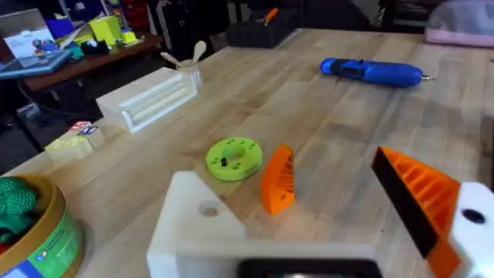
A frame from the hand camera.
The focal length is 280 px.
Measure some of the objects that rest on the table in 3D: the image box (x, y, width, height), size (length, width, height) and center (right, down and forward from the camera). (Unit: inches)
1. orange plastic part: [262, 144, 33, 71], [1.7, 0.8, 3.4], [1.5, 2.3, 13.9] in

